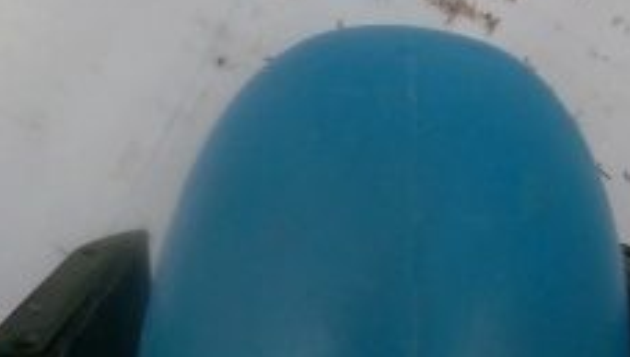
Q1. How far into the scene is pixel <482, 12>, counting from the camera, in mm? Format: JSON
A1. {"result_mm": 206}

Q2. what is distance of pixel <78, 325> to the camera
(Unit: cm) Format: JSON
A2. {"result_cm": 7.3}

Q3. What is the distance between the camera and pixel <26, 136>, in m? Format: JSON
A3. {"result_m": 0.219}

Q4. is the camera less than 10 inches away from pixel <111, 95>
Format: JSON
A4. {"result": true}

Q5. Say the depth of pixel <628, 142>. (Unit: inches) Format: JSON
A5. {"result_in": 8.4}

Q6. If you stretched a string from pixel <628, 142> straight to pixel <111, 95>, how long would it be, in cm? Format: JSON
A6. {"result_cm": 18.3}

